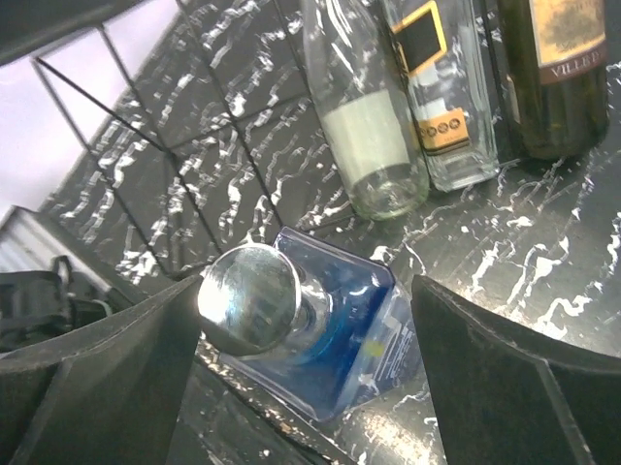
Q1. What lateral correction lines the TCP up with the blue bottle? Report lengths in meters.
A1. Right: 0.012 m.

